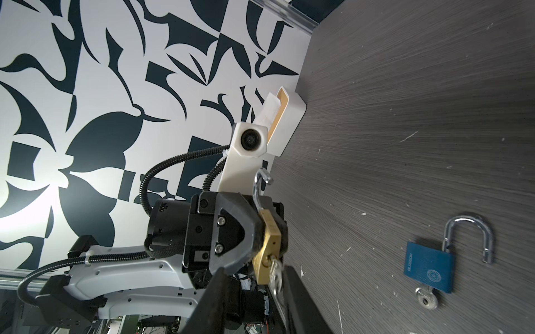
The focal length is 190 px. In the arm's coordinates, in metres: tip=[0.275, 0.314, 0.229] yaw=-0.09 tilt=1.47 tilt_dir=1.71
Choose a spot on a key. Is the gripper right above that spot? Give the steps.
Key: at (275, 270)
Going straight down, the gripper lands at: (491, 320)
Error right in the image ≈ 0.001 m
Error up in the image ≈ 0.005 m
Image right, in the arm's axes = (cos(yaw), sin(yaw)) = (cos(-0.09), sin(-0.09)) = (0.996, -0.090)
Image up, in the arm's axes = (-sin(yaw), cos(yaw)) = (0.090, 0.996)
Move = error right · image right + error up · image up = 0.001 · (0.996, -0.090) + 0.005 · (0.090, 0.996) = (0.001, 0.005) m
New position = tip + move = (0.275, 0.314) + (0.001, 0.005) = (0.276, 0.319) m
Distance to move = √(0.001² + 0.005²) = 0.005 m
Lined up (within 0.02 m)? 0.005 < 0.02, so yes
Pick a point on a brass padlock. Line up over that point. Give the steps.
Brass padlock: at (267, 245)
Going straight down, the gripper lands at: (491, 320)
Error right in the image ≈ 0.004 m
Error up in the image ≈ 0.015 m
Image right, in the arm's axes = (cos(yaw), sin(yaw)) = (cos(-0.09), sin(-0.09)) = (0.996, -0.090)
Image up, in the arm's axes = (-sin(yaw), cos(yaw)) = (0.090, 0.996)
Move = error right · image right + error up · image up = 0.004 · (0.996, -0.090) + 0.015 · (0.090, 0.996) = (0.005, 0.015) m
New position = tip + move = (0.275, 0.314) + (0.005, 0.015) = (0.280, 0.329) m
Distance to move = √(0.005² + 0.015²) = 0.016 m
Lined up to begin with (within 0.02 m)? 0.016 < 0.02, so yes
